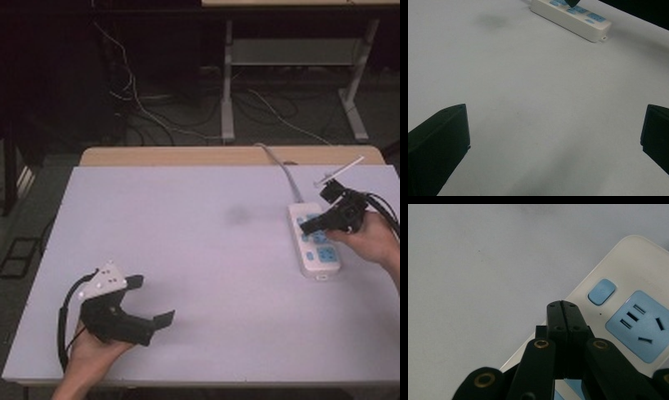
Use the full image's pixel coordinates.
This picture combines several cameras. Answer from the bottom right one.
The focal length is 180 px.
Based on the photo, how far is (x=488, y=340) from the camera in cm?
15.9

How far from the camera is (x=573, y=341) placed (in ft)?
0.248

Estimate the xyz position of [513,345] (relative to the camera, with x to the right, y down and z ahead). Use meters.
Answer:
(-0.021, 0.037, 0.151)

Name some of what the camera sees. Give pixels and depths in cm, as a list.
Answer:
- blue switch (602, 290): 11.8 cm
- blue socket (644, 325): 10.8 cm
- strip (663, 281): 11.1 cm

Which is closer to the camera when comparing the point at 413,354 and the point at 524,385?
the point at 524,385

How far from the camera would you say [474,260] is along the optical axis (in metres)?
0.185

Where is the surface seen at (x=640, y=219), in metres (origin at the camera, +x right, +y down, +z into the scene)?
(0.086, -0.070, 0.147)

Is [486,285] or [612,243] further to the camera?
[486,285]

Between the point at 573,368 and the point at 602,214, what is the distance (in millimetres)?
140

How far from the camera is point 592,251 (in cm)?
15.2

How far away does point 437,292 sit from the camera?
18.9 cm

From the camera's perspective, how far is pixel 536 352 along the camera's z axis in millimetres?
66

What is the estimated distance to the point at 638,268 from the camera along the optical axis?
11.7 centimetres

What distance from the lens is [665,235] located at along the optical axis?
13.8 cm

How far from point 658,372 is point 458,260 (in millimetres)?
197

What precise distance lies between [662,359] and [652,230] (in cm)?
10.3

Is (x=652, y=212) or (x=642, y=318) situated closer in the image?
(x=642, y=318)
